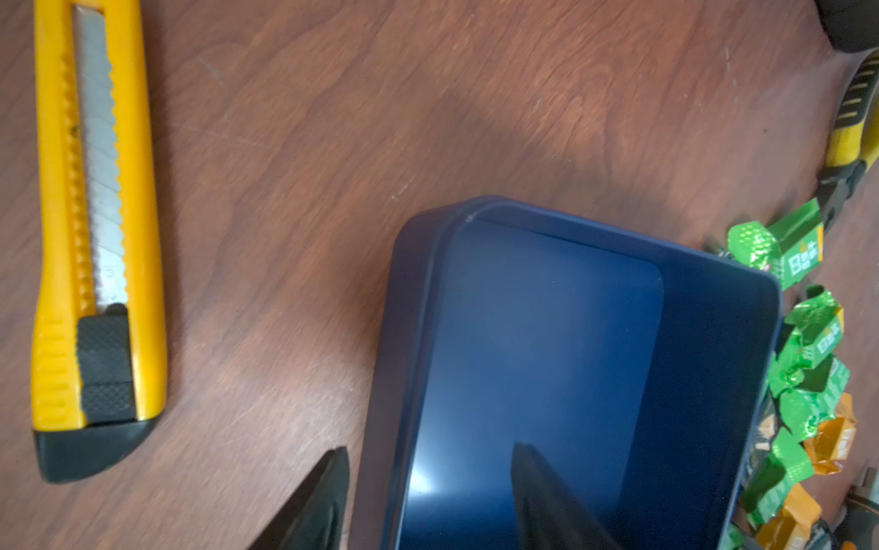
Input: to reach the green packet at pixel (783,249) the gripper should move how much each direction in its frame
Use inches. Round it.
Output: Right by 10 in; up by 0 in; forward by 5 in.
